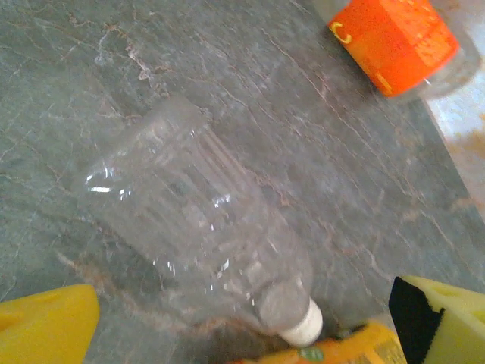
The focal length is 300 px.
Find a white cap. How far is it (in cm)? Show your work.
Pixel: (301, 335)
Edges: (290, 344), (320, 311)
Apparent size = √((320 − 290)² + (344 − 311)²) = 45 px
Actual size ≈ 2.7 cm
Depth = focal length × actual size / apparent size = 300 × 2.7 / 45 = 18.0 cm
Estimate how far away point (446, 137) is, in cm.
29.4
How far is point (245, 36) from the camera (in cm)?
21.3
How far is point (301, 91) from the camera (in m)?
0.229
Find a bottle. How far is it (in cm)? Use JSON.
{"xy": [167, 186], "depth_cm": 11.4}
